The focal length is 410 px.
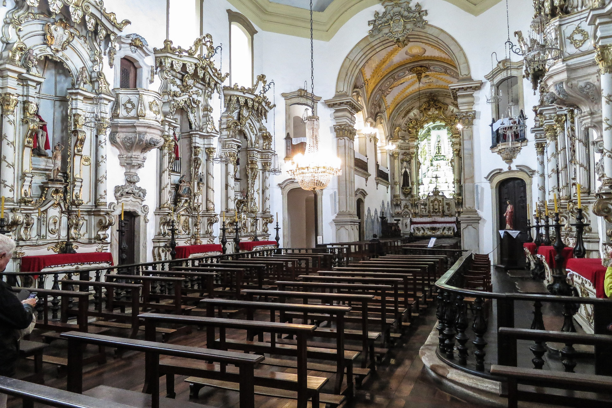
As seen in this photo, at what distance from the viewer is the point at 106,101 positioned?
896 cm

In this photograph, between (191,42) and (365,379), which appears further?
(191,42)

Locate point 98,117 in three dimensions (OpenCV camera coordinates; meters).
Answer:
(-4.45, -1.85, 8.81)

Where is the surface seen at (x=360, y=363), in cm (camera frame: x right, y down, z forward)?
(53, 156, 401)

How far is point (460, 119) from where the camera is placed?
15250 mm

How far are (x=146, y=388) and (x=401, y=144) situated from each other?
81.0 ft

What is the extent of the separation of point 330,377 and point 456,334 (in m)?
1.36

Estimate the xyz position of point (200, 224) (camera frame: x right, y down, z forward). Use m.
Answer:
(-3.12, 0.59, 12.09)

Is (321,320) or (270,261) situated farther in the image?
(270,261)

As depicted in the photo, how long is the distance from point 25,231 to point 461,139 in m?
22.6

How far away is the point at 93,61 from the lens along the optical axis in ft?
28.8

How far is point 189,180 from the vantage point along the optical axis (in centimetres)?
1206

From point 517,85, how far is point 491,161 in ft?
8.96

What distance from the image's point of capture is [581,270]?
15.1ft

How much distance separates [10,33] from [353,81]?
12321 millimetres

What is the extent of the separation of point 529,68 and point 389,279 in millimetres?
4878

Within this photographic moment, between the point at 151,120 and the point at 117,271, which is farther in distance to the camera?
the point at 151,120

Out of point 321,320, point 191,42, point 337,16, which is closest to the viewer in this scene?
point 321,320

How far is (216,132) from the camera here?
12703 mm

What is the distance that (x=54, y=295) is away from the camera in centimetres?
418

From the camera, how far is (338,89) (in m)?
16.8

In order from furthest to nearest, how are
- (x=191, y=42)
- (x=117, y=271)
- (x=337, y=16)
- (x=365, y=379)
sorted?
(x=337, y=16) > (x=191, y=42) > (x=117, y=271) > (x=365, y=379)

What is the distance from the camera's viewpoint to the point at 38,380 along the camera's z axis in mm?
3438
